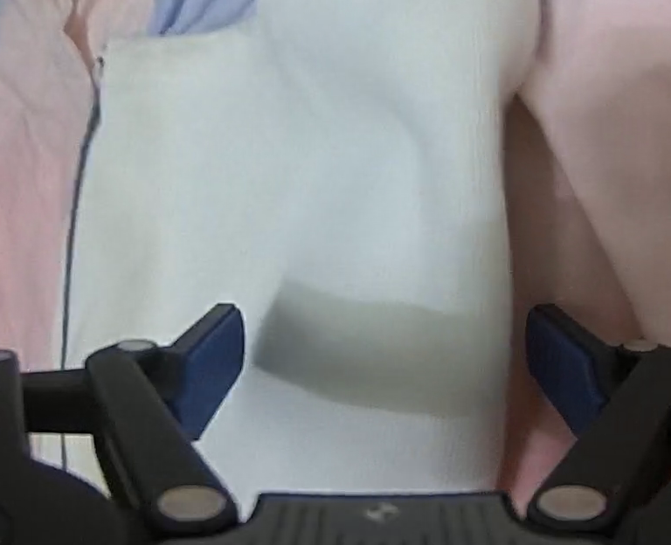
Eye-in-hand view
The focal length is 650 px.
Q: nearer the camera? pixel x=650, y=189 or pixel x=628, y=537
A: pixel x=628, y=537
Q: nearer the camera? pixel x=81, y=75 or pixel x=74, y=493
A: pixel x=74, y=493
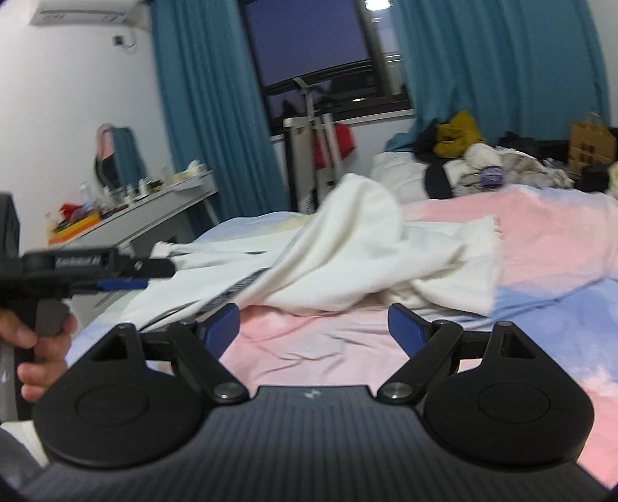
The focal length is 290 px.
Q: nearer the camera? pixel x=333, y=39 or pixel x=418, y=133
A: pixel x=418, y=133
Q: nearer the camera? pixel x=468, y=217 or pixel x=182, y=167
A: pixel x=468, y=217
